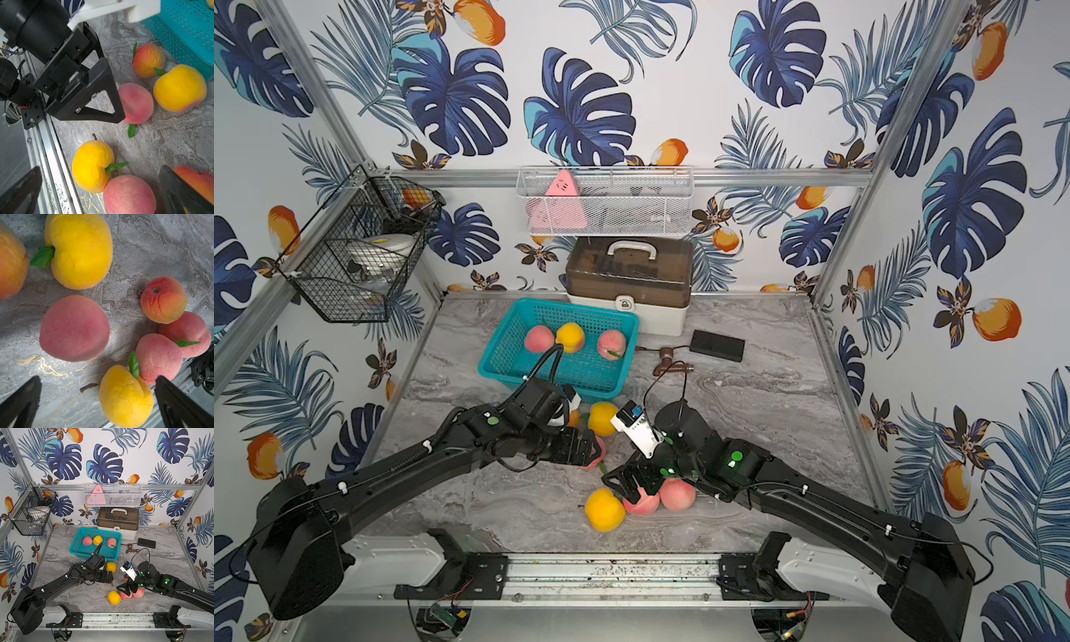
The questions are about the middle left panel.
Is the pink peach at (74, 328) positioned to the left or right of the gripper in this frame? Left.
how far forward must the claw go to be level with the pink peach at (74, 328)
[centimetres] 3.2 cm.
